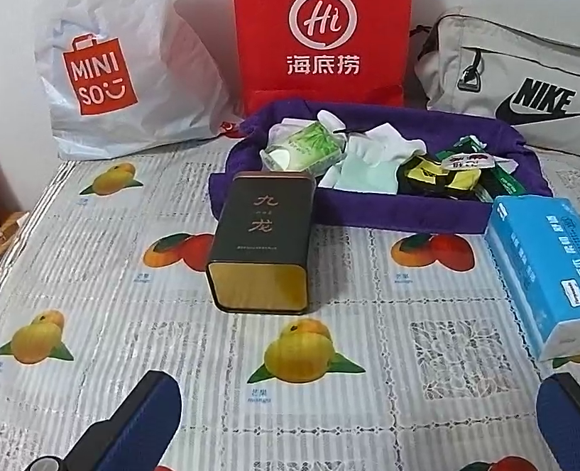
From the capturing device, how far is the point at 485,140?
548 mm

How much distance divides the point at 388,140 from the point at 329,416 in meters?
0.312

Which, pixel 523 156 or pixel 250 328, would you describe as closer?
pixel 250 328

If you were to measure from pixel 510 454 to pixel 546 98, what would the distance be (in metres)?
0.487

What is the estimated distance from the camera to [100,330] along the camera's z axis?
1.184 feet

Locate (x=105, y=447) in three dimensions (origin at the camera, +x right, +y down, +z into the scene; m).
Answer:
(-0.040, 0.043, 0.077)

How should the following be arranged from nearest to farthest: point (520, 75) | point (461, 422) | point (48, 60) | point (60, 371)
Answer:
point (461, 422) → point (60, 371) → point (48, 60) → point (520, 75)

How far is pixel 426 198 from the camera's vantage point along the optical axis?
0.416 meters

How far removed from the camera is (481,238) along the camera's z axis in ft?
1.385

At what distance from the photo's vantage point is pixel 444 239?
1.395 ft

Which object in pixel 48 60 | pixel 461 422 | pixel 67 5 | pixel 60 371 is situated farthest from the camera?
pixel 48 60

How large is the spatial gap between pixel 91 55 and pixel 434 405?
50.3cm

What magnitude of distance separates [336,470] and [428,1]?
660 mm

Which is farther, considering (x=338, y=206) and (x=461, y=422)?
(x=338, y=206)

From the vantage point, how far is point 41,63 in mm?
483

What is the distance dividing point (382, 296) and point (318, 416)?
0.425 feet

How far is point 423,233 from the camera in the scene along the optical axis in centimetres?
43.2

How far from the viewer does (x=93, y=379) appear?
320mm

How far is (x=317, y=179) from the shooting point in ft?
1.579

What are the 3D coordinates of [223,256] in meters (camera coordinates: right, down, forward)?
(-0.052, 0.016, 0.334)

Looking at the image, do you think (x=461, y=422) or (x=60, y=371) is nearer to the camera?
(x=461, y=422)

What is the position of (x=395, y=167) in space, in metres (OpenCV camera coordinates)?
(0.113, -0.074, 0.460)

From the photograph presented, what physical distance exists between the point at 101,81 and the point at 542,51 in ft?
1.932
